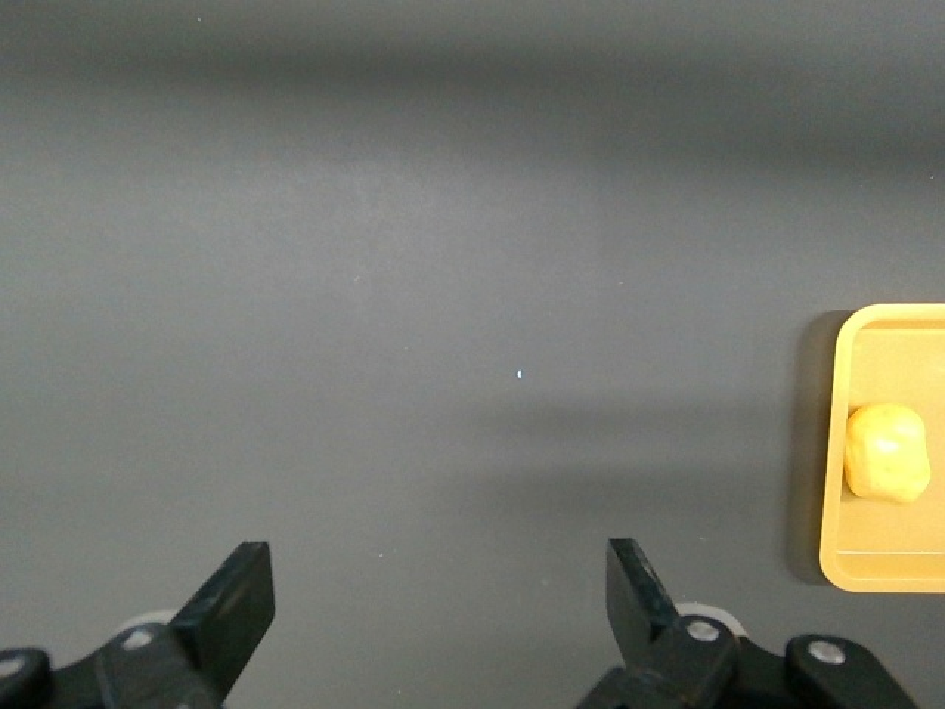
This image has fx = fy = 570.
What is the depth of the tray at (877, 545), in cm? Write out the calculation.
Physical span ≈ 26.6 cm
Edges: (882, 305), (882, 591)
Span in the image = 591 - 305 = 286 px
Depth = focal length * physical span / span in the image = 570 * 26.6 / 286 = 53.0 cm
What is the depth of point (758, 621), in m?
0.556
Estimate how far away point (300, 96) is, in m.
0.503
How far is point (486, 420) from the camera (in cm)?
53.5
